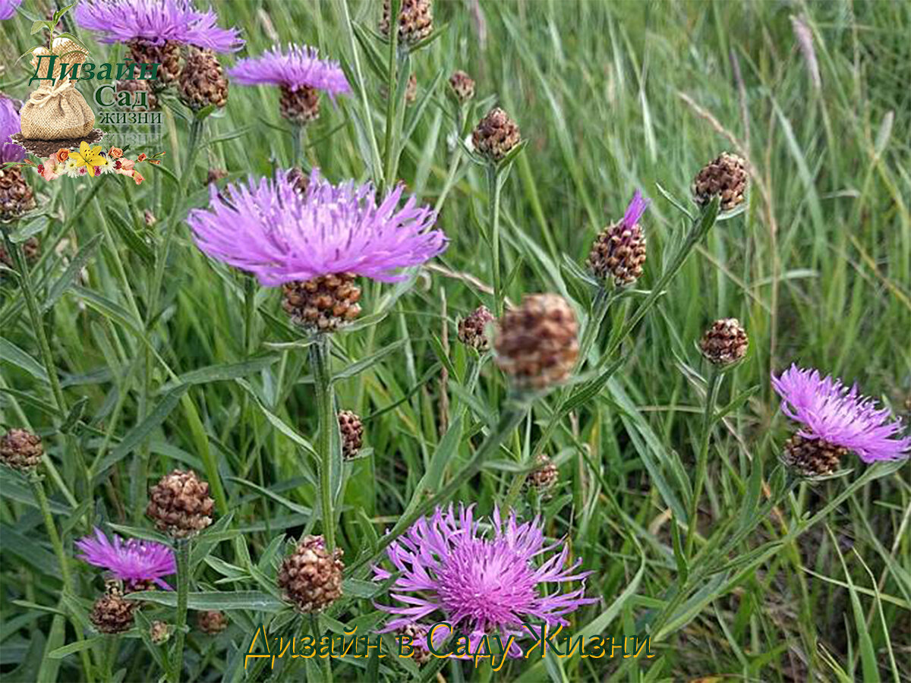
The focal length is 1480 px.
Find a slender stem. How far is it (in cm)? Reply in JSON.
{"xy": [324, 431], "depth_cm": 26.8}
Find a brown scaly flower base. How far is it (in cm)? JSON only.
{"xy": [323, 301], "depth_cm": 25.5}
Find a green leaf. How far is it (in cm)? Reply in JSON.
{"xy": [71, 272], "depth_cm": 31.8}
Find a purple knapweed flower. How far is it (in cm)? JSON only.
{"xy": [314, 229], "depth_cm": 25.1}
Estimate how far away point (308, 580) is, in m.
0.267
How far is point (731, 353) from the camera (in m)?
0.327
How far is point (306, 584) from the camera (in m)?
0.267
